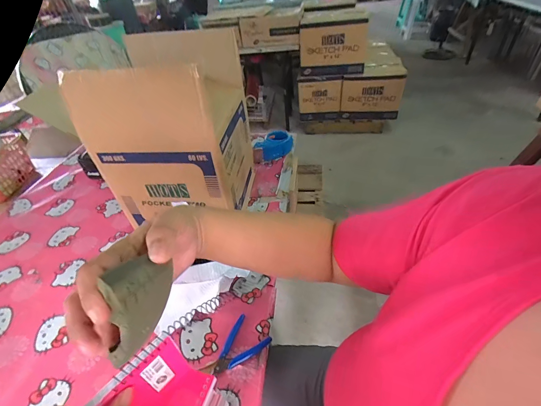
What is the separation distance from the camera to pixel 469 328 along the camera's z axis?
0.186 m

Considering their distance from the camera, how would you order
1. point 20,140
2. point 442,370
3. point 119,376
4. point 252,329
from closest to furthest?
point 442,370
point 119,376
point 252,329
point 20,140

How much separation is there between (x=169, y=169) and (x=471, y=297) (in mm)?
574

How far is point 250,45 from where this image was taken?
201.2 cm

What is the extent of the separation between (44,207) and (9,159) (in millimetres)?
972

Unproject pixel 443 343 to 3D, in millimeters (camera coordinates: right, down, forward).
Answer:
(121, 98, 198)

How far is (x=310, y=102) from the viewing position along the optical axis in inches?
85.12

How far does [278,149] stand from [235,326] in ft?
2.032

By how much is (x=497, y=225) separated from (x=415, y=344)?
0.105 meters

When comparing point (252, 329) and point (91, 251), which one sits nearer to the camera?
point (252, 329)

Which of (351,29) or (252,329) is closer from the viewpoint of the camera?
(252,329)

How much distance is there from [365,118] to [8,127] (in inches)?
93.91

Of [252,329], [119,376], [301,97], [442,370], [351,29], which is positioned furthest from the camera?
[301,97]

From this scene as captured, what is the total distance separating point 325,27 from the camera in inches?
73.41

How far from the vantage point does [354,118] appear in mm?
2321

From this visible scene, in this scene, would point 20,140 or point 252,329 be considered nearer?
point 252,329

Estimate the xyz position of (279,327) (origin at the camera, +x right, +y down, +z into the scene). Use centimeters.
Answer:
(4.0, 55.6, 126.9)

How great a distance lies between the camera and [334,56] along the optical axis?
1.953 meters

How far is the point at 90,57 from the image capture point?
186.0cm

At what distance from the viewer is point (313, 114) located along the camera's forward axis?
2.272 m

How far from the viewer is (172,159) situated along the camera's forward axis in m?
0.604

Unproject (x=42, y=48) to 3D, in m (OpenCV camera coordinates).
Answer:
(-1.342, -0.908, 1.669)

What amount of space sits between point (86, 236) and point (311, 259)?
2.391 feet
